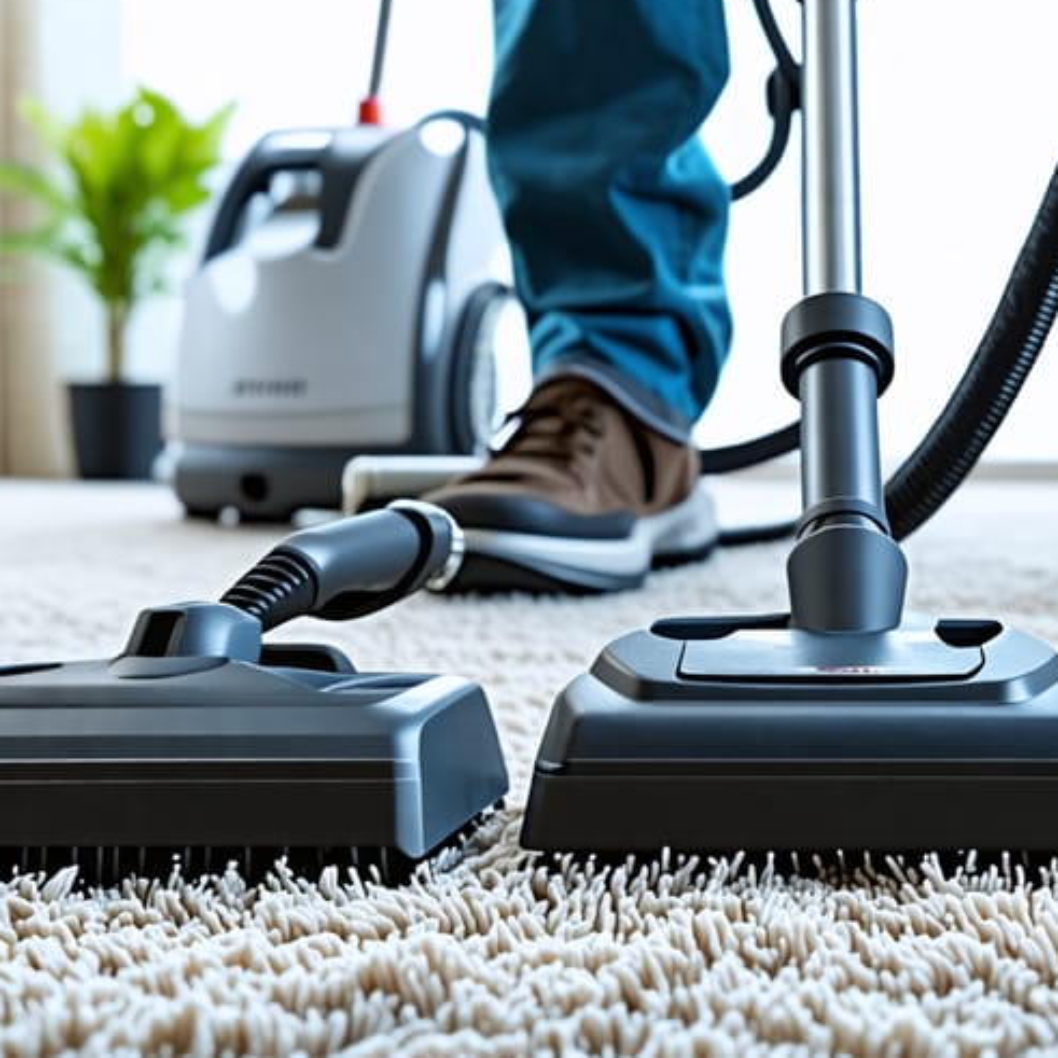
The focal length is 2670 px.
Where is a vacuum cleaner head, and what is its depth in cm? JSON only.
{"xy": [830, 746], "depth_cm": 117.6}
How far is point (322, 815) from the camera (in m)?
1.17
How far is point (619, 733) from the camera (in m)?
1.18
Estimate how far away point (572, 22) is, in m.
2.05
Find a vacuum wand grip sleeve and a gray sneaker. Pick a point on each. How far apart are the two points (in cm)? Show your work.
Vacuum wand grip sleeve: pixel (350, 565), depth ≈ 136.4 cm
Gray sneaker: pixel (578, 500), depth ≈ 204.7 cm
Gap across the image ≈ 5.9 cm
Depth gap = 204.7 − 136.4 = 68.3 cm
Straight-line distance = √(gap across the image² + depth gap²) = √(5.9² + 68.3²) = 68.6 cm
